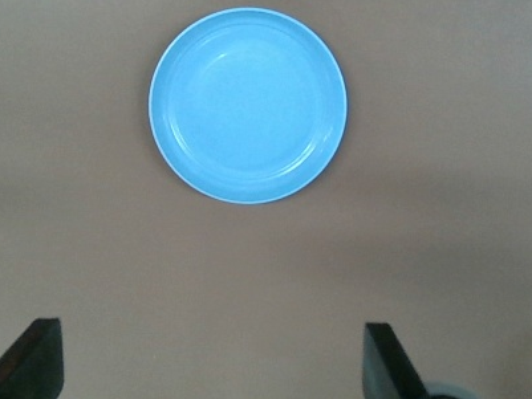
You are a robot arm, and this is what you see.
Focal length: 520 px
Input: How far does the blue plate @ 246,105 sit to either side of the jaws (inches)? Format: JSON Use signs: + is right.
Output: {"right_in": 0.3}
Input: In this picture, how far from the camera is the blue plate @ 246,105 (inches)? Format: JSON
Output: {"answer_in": 21.0}
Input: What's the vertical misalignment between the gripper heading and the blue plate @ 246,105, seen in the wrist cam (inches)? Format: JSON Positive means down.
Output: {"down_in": -2.4}
